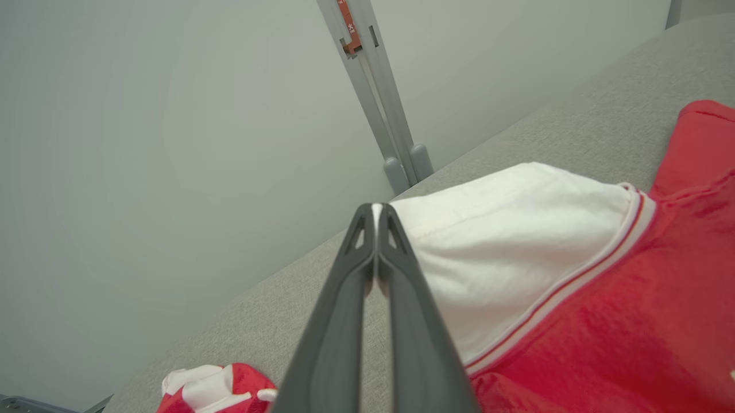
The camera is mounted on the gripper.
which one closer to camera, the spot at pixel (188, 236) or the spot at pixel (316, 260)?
The spot at pixel (316, 260).
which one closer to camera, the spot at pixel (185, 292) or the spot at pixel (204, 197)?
The spot at pixel (204, 197).
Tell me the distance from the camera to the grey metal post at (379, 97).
55.4cm.
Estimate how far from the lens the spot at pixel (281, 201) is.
59.0cm.
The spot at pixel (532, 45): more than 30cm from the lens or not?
Yes.
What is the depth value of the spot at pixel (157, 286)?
58.6cm.
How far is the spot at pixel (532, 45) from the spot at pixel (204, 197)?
75.5cm.
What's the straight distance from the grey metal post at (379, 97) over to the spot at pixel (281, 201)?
29.3cm.
